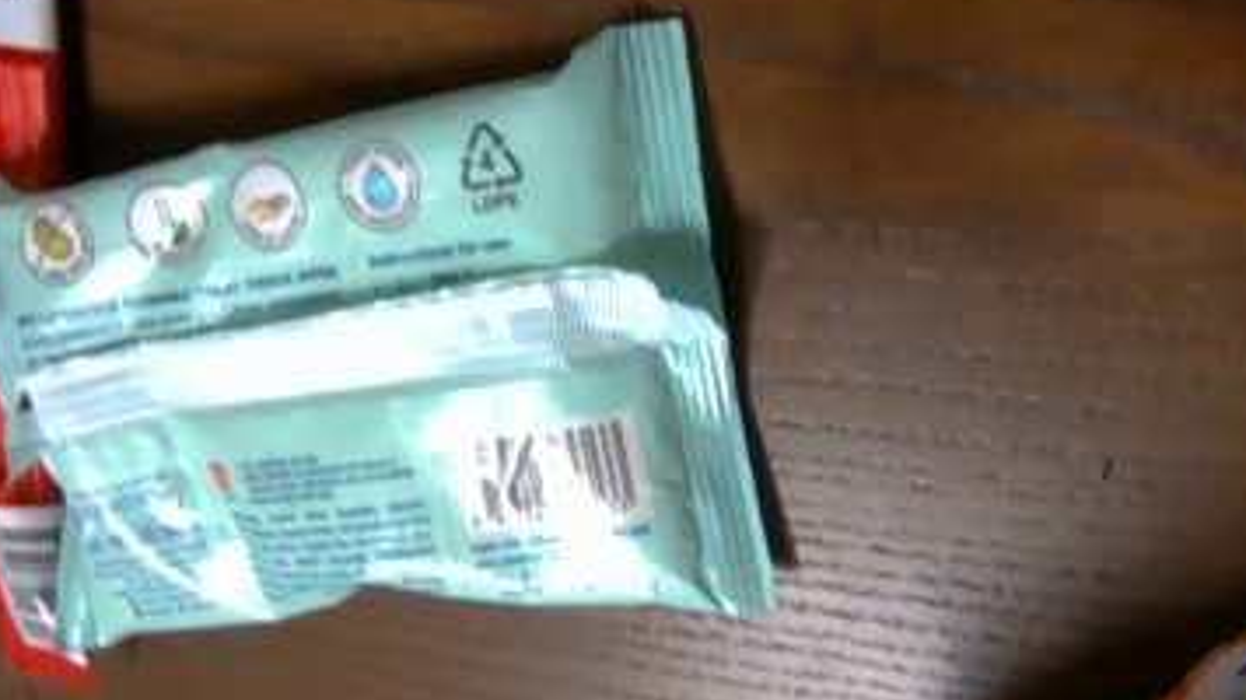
Suppose the robot's fingers can barely span the barcode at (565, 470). Would they span the teal packet at (470, 442)?
Answer:
No.
Would the barcode slide through a gap that the teal packet at (470, 442) only barely fits through?
Answer:
Yes.
